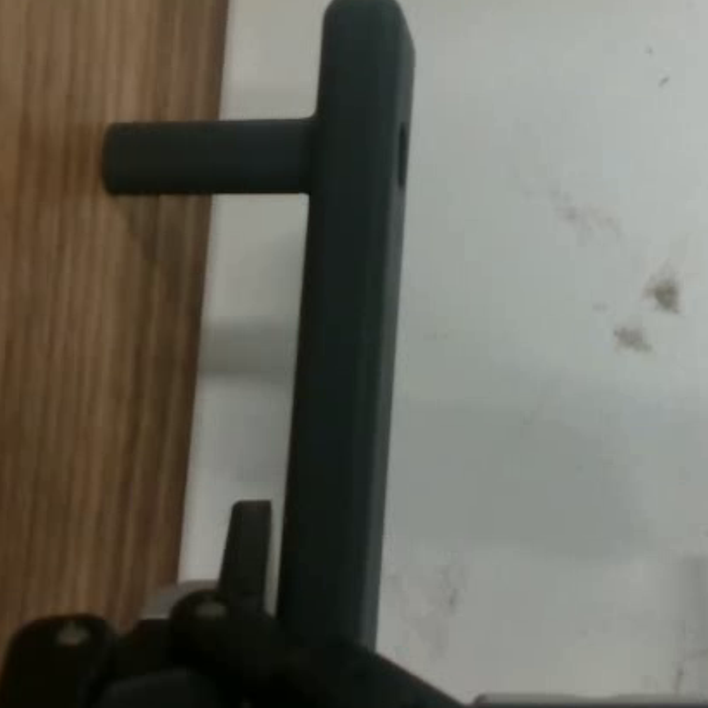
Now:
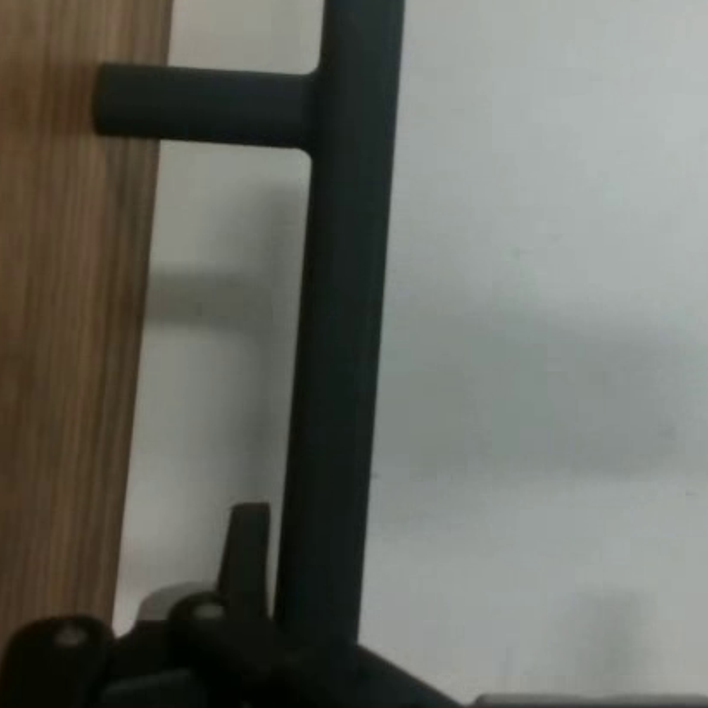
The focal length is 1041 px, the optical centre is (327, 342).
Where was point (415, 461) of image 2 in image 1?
out of view
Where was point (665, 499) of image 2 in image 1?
out of view
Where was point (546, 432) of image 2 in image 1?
out of view
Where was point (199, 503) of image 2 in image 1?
out of view
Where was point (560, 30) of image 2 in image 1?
out of view
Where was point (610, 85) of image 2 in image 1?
out of view
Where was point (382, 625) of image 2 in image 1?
out of view
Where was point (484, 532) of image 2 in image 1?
out of view
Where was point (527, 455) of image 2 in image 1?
out of view
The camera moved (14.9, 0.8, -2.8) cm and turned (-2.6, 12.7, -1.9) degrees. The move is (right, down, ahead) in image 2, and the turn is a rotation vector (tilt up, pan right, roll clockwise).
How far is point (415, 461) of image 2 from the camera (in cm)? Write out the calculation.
Match in image 1: out of view, so can't triangulate
Depth by eye ~ 24.8 cm
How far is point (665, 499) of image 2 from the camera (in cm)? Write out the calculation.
Match in image 1: out of view, so can't triangulate
Depth by eye ~ 24.4 cm
